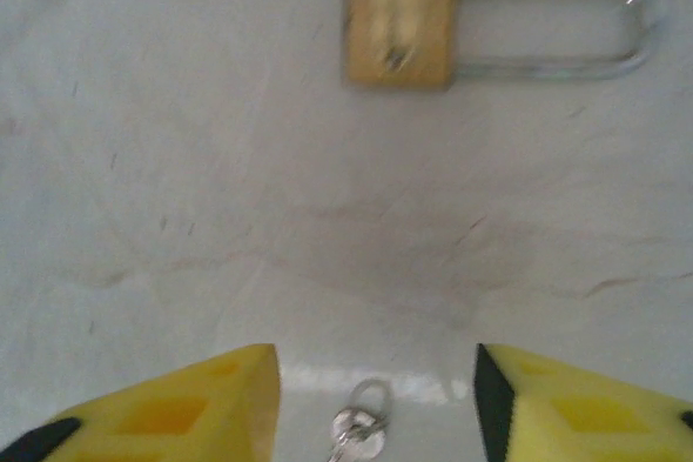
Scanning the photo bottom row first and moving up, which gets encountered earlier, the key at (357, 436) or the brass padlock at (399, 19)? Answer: the key
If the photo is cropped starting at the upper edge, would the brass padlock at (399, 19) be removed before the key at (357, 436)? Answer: yes
